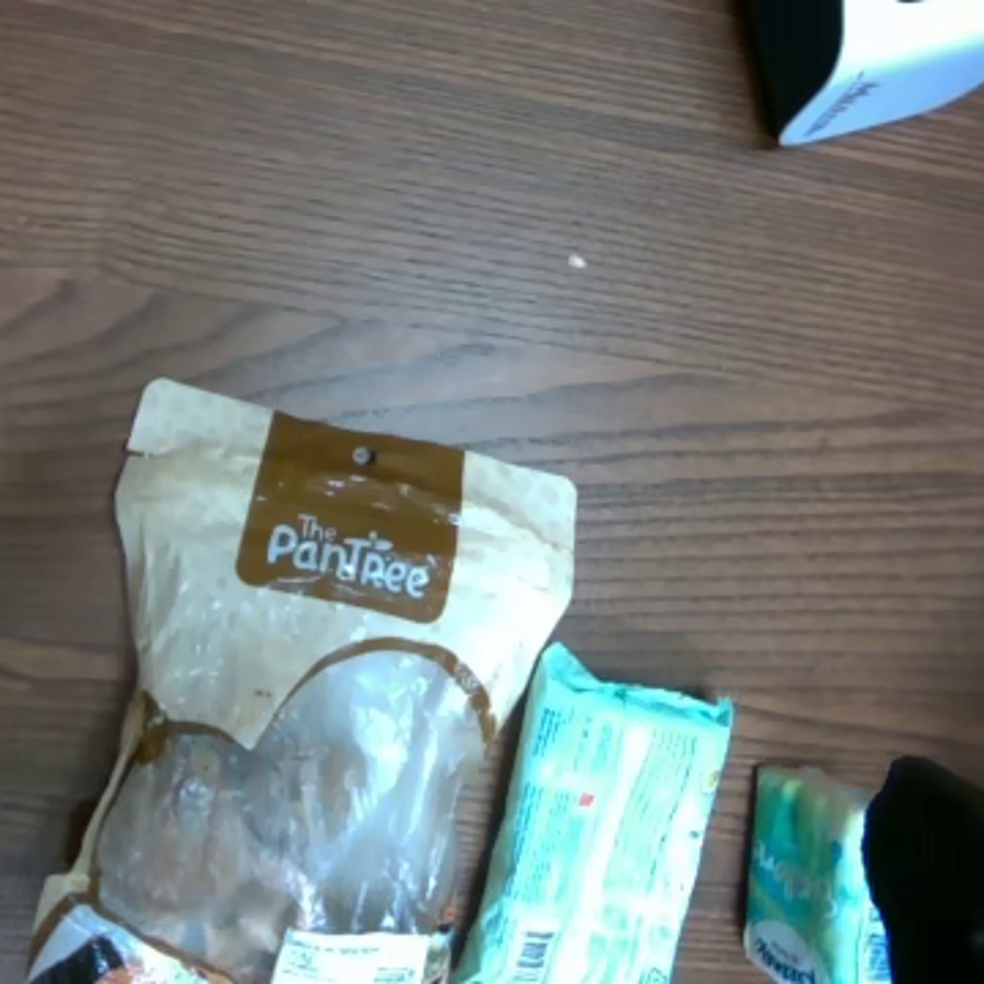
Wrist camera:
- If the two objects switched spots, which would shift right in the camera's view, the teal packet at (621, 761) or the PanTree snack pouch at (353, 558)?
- The PanTree snack pouch
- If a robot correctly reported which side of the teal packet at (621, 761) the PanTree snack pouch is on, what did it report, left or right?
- Left
